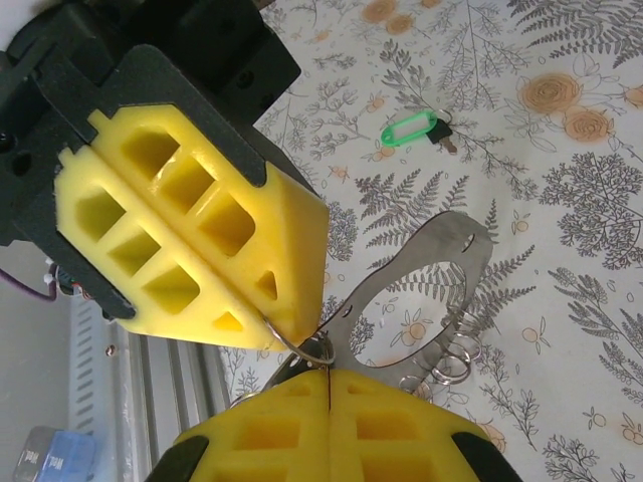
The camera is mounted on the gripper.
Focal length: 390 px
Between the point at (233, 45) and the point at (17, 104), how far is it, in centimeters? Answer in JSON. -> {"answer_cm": 6.0}
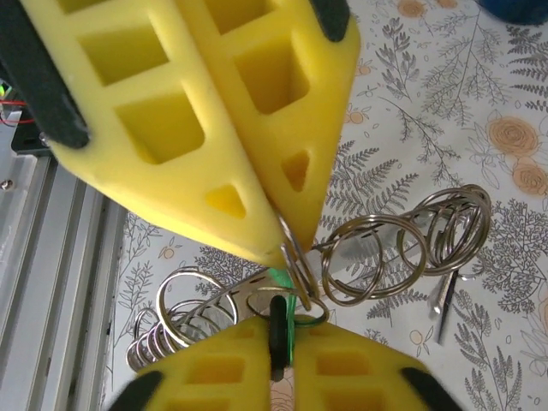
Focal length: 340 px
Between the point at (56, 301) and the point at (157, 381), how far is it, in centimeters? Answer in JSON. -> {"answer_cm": 22.6}
